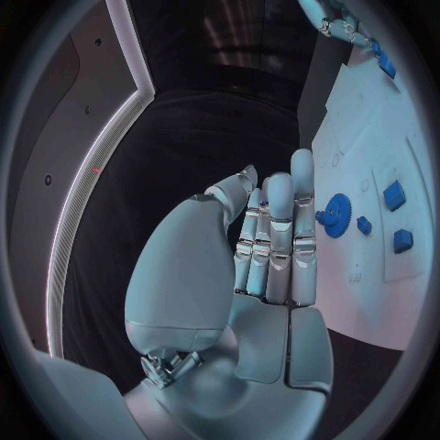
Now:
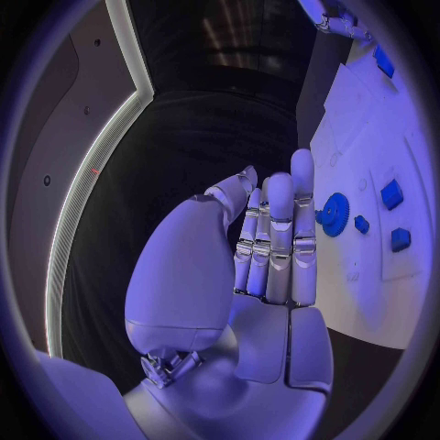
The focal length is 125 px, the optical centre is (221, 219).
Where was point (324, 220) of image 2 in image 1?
[326, 221]
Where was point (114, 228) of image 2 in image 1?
[114, 228]
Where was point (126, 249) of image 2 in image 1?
[127, 249]
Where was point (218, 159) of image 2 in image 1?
[219, 159]
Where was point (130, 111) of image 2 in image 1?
[131, 110]
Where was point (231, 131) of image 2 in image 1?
[232, 131]
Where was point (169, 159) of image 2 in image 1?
[169, 159]
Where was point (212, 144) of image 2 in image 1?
[213, 143]
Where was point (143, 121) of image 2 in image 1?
[144, 120]
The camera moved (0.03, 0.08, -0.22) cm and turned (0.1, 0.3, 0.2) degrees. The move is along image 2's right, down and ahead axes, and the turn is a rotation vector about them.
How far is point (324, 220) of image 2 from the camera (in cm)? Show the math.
Match in image 1: (326, 221)
Lens distortion: too large to triangulate
Depth: about 16.6 cm
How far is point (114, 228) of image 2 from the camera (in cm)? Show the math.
Match in image 1: (114, 228)
Lens distortion: too large to triangulate
Depth: about 64.8 cm
